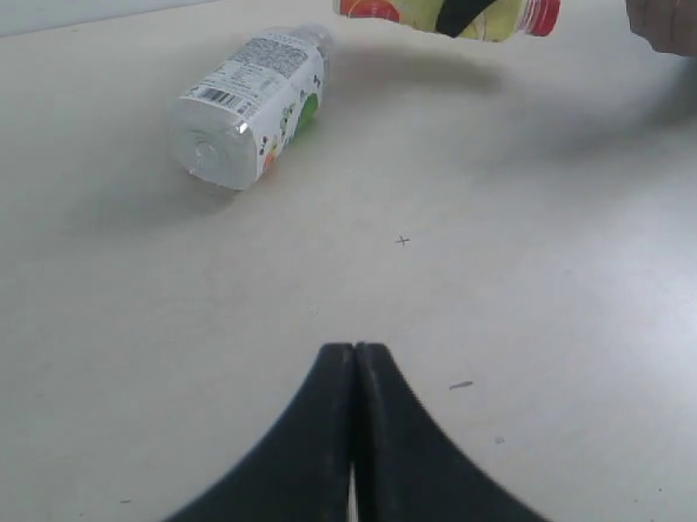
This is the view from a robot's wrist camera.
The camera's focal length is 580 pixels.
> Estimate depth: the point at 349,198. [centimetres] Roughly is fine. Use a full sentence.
The camera sees the point at 349,198 at a depth of 40 cm.
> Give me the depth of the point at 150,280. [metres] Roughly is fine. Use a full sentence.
Relative to the camera, the point at 150,280 sits at a depth of 0.34 m.
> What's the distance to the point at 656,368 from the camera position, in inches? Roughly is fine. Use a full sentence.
The estimated depth of the point at 656,368 from the camera is 13 in.
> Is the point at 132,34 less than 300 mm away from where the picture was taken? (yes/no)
no
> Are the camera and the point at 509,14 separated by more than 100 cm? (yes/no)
no
